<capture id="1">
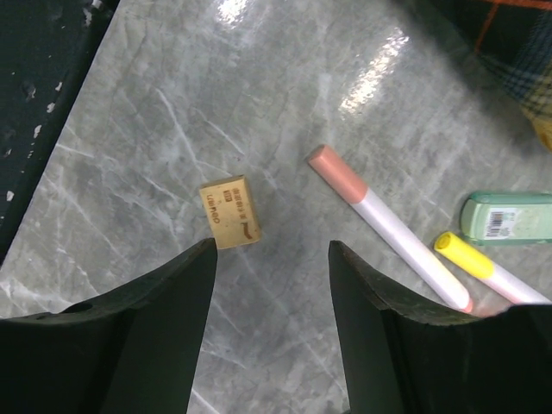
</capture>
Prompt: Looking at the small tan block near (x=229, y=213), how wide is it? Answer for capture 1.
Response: 2.3 cm

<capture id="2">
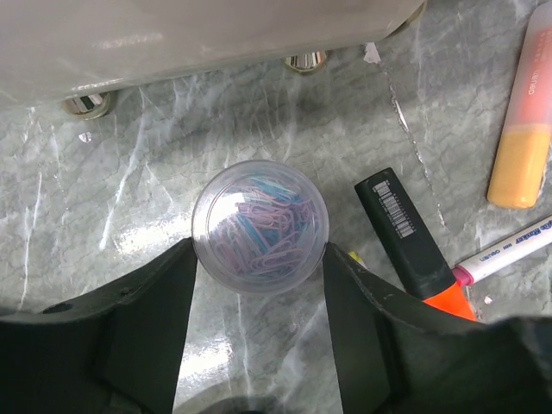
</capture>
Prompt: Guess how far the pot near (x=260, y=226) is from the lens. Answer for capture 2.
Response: 14.4 cm

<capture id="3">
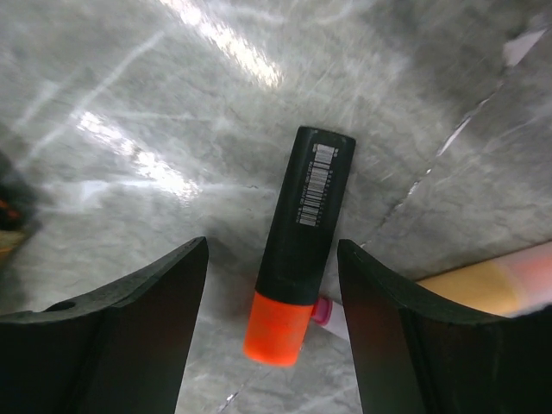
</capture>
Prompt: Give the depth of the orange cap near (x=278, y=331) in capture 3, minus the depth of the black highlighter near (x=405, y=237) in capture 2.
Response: -3.9 cm

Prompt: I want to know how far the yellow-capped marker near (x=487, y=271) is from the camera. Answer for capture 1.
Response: 18.1 cm

